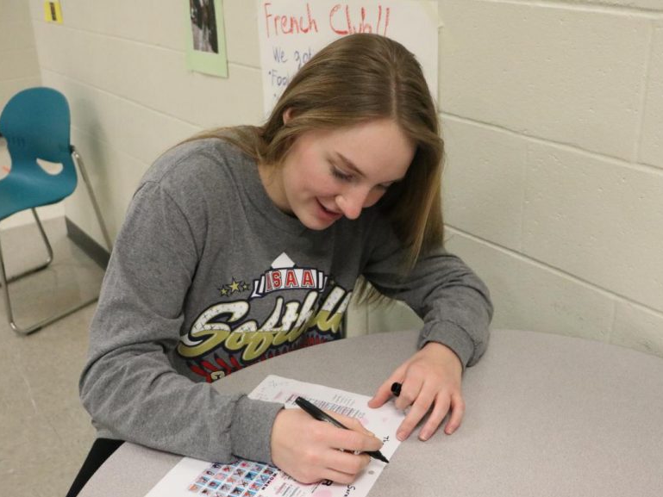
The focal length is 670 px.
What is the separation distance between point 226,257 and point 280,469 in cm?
38

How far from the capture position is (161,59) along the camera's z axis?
6.95ft

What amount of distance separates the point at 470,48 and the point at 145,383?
77 cm

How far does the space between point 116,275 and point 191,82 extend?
1.25 metres

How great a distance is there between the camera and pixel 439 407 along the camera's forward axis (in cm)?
85

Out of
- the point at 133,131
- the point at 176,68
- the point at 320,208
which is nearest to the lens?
the point at 320,208

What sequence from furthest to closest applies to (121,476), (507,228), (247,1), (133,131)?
(133,131) → (247,1) → (507,228) → (121,476)

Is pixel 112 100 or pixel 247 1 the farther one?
pixel 112 100

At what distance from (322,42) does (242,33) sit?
1.19 ft

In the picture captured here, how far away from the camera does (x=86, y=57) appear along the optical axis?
8.67 ft

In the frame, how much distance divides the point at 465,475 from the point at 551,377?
10.2 inches

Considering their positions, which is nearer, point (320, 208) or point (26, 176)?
point (320, 208)

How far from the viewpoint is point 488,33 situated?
3.67ft

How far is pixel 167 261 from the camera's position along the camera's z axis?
93 centimetres

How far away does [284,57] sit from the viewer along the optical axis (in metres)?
1.57

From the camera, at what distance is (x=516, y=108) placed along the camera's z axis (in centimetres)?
112

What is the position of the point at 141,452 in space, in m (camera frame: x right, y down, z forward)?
(-0.23, 0.25, 0.81)

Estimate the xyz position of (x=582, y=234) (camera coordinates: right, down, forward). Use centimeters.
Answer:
(41, -2, 109)

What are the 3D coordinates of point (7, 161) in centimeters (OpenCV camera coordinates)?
(-219, -59, 446)

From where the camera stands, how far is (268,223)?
108cm

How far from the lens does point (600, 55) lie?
97cm

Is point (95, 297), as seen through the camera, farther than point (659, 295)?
Yes

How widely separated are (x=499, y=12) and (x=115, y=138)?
6.26 feet
